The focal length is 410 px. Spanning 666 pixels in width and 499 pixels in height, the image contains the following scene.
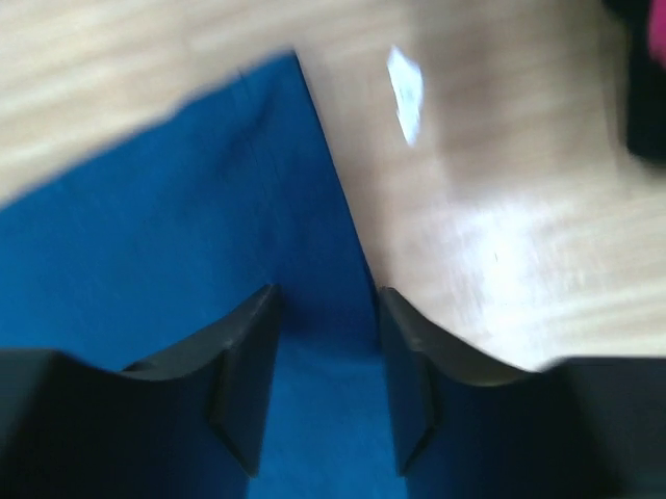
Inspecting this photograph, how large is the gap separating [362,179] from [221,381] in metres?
0.088

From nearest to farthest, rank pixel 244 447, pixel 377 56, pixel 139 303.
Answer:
pixel 244 447 < pixel 377 56 < pixel 139 303

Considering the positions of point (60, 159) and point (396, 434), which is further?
point (60, 159)

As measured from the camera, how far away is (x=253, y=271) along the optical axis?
15.0 centimetres

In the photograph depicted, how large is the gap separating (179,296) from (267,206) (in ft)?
0.165

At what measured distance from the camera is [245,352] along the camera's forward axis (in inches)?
3.82

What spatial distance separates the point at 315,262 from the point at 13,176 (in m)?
0.120

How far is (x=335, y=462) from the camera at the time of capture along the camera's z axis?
0.170 meters

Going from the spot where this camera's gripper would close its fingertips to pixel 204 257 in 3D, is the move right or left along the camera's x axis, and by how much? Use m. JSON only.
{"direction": "left", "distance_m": 0.045}

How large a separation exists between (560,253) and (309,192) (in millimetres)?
92

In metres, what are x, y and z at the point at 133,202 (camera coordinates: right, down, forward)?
(-0.073, -0.017, 0.147)

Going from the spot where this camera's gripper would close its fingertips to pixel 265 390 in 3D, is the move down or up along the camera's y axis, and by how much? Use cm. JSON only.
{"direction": "down", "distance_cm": 2.6}

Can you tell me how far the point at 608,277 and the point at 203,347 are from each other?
139 millimetres

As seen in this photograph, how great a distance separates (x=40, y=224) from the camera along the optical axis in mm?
152

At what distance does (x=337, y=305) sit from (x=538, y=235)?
76 millimetres

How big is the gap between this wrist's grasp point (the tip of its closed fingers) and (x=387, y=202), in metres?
0.041

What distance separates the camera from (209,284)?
5.99 inches

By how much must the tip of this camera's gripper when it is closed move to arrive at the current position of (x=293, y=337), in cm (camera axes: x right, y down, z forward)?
(-1.3, 1.5, 0.5)

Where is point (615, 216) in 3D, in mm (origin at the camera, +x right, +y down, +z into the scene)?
(97, -11, 140)

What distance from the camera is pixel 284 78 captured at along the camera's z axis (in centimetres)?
13.6

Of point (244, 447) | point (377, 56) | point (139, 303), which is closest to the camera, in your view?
point (244, 447)

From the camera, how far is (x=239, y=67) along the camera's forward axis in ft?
0.455

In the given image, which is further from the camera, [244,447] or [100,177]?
[100,177]

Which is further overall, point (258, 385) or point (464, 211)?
point (464, 211)

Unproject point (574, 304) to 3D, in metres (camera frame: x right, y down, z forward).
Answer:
(0.088, 0.020, 0.148)

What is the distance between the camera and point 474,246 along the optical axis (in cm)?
14.6

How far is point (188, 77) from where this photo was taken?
14.1 centimetres
